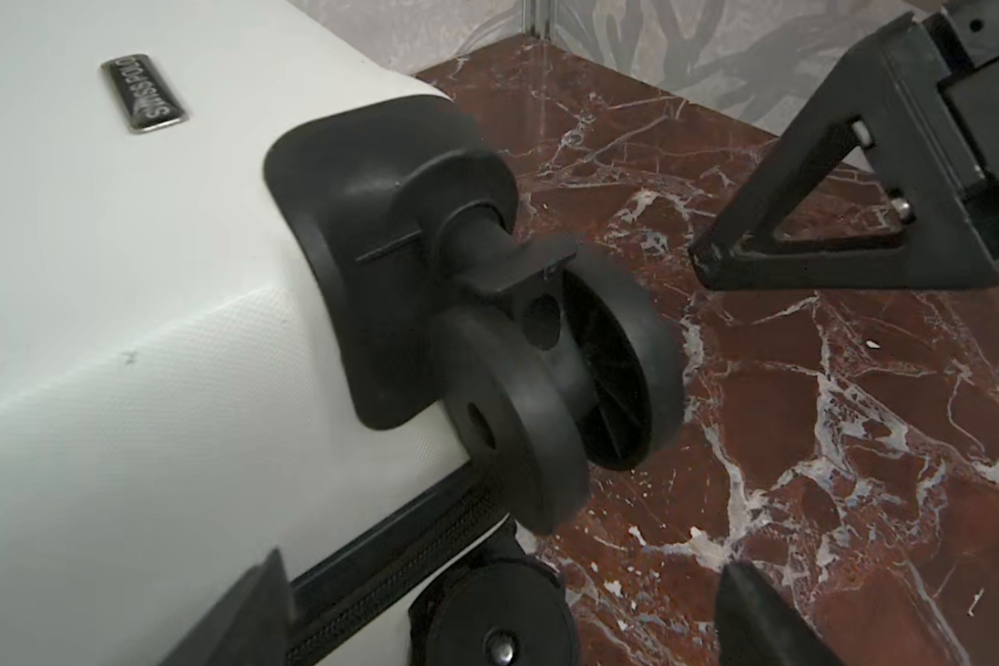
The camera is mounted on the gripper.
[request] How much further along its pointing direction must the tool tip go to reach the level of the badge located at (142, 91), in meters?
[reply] 0.13 meters
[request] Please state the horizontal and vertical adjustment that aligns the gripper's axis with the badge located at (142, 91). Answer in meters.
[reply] left: 0.11 meters and up: 0.04 meters
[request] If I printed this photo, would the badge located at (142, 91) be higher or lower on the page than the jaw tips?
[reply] higher
